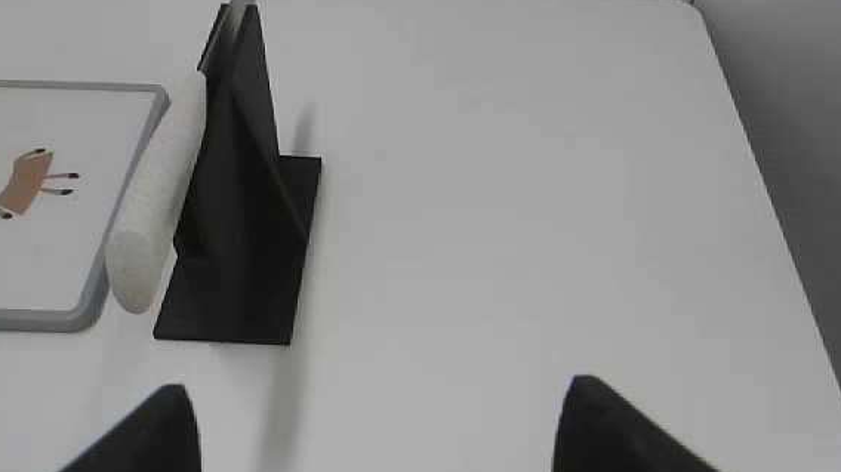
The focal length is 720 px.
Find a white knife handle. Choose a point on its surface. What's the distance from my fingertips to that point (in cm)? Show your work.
Where the fingertips would meet: pixel (382, 439), depth ≈ 12.1 cm
White knife handle: pixel (141, 237), depth ≈ 26.8 cm
Ahead = object depth - fingertip depth = 26.8 - 12.1 = 14.7 cm
Right of the fingertips ≈ -9.0 cm
Down from the fingertips ≈ -4.4 cm
Total distance = √(ahead² + right² + down²) = √(14.7² + (-9.0)² + (-4.4)²) = 17.8 cm
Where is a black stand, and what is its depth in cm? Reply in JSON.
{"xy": [243, 233], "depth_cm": 41.0}
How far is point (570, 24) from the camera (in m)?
0.626
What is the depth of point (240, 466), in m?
0.370
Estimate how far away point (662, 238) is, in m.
0.472
